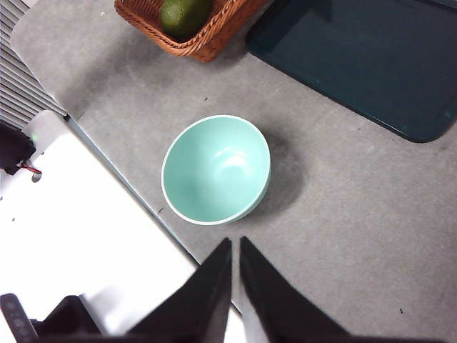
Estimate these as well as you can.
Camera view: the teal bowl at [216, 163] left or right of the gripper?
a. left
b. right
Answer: a
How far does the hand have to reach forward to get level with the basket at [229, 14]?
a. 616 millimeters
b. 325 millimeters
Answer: b
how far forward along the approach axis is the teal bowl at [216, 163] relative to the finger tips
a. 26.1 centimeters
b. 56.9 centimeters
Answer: a
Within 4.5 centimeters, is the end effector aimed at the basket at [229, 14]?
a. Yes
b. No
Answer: b
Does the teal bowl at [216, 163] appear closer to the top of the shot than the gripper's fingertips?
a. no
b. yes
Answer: b
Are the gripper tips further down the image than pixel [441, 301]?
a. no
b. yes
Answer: a
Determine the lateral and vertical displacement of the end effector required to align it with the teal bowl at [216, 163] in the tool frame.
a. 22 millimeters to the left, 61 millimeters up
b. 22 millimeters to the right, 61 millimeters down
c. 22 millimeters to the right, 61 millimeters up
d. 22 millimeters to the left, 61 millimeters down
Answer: d
